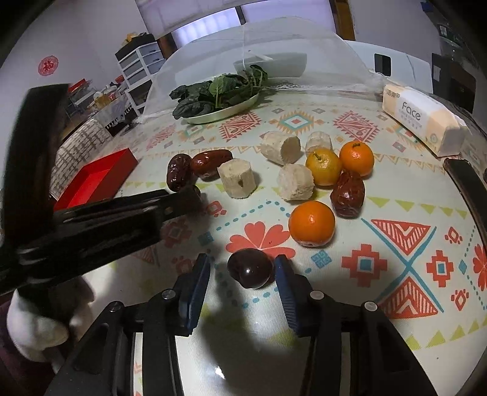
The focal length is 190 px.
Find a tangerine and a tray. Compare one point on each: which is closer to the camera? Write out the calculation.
Tangerine: pixel (312, 220), depth ~ 10.7 cm
Tray: pixel (88, 183), depth ~ 33.5 cm
Depths: 10.7 < 33.5
Answer: tangerine
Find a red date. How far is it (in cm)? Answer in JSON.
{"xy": [178, 176], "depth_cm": 19.1}
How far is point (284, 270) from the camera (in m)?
0.097
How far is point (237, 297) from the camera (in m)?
0.119
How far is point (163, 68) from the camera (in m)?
0.414
